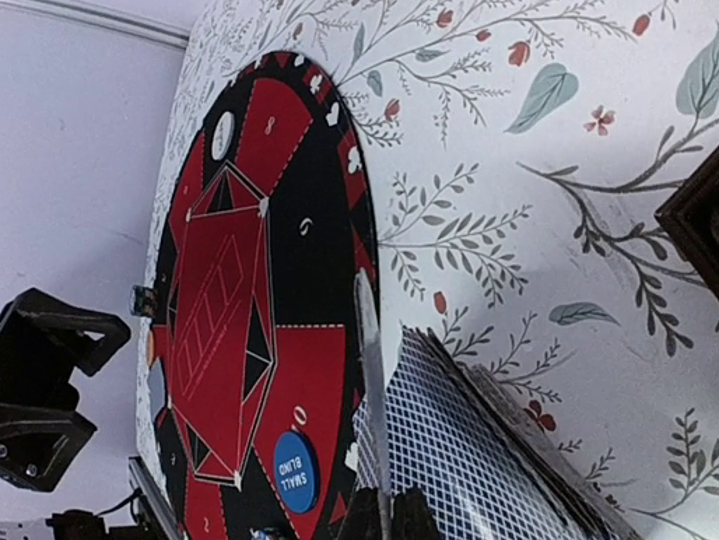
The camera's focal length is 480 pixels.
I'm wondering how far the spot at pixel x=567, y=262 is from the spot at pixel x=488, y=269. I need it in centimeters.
Around 3.3 centimeters, point to point.
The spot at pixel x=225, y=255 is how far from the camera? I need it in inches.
The depth is 15.0 inches.
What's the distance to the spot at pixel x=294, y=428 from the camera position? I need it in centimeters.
The camera is 26.4 centimeters from the spot at pixel x=294, y=428.
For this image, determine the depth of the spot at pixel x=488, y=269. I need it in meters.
0.170 meters or so.
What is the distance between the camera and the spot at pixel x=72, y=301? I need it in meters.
0.662 meters from the camera.
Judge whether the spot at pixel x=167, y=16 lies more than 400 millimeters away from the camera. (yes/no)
Yes
